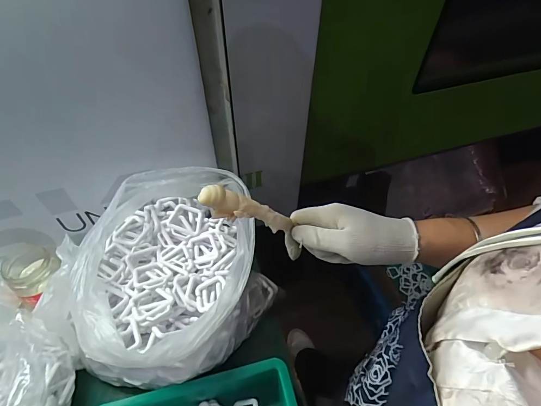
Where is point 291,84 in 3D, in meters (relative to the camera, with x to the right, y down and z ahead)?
(0.034, -0.185, 0.521)

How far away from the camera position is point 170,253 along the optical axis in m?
0.53

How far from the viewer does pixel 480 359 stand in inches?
7.29

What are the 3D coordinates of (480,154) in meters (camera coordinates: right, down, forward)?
(0.979, -0.225, 1.558)

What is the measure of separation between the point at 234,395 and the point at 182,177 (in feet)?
1.10

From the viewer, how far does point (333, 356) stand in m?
1.23

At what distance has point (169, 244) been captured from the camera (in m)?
0.54

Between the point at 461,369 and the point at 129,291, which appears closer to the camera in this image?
the point at 461,369

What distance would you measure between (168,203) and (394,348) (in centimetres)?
41.7

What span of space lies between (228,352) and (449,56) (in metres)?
1.05

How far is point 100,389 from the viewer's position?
1.676ft

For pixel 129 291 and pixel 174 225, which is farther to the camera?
pixel 174 225

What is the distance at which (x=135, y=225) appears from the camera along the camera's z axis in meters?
0.55

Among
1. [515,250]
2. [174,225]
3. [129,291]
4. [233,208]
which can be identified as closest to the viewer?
[515,250]

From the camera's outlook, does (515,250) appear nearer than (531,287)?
No

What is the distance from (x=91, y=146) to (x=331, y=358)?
3.428ft

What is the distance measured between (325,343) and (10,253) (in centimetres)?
110.3

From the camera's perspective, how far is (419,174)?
4.731 feet

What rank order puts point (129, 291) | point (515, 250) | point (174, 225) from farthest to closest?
point (174, 225) > point (129, 291) > point (515, 250)

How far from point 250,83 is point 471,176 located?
141.9cm

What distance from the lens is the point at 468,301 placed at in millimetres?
217

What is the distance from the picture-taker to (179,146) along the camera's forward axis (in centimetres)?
72.7

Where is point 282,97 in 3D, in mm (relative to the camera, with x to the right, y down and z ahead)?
(20, -171, 544)
